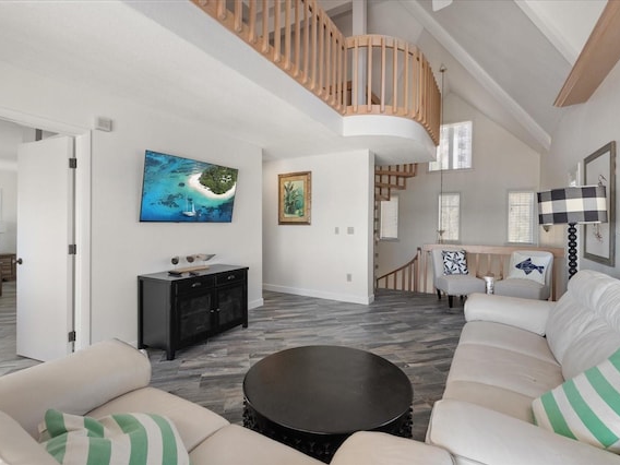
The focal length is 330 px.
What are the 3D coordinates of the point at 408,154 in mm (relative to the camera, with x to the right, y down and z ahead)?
(1492, -1180, 4964)

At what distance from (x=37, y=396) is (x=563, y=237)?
634cm

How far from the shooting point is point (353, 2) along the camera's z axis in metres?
4.73

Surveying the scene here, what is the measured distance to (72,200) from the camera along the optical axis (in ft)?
9.13

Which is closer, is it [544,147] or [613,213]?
[613,213]

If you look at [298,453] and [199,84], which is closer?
[298,453]

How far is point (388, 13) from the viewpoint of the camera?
512cm

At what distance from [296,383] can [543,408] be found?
3.37ft

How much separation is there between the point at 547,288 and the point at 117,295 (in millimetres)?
5013

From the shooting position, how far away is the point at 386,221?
8579 mm

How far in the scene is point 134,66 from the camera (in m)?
2.29

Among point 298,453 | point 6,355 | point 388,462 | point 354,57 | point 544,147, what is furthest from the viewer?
point 544,147

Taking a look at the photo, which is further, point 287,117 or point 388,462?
point 287,117

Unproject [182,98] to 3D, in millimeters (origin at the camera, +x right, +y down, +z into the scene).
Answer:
(-1124, -1181, 2900)

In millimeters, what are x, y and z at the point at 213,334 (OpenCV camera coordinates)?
(-987, 1042, 3345)

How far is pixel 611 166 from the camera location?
97.8 inches

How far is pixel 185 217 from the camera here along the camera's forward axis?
353cm

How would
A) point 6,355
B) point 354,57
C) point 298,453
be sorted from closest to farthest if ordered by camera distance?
point 298,453 → point 6,355 → point 354,57

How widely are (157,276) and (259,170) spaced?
210 centimetres

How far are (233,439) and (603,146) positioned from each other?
3.45m

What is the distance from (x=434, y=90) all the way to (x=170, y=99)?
12.8ft

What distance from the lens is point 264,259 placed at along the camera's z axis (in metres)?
5.93

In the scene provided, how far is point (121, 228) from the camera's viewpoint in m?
3.02
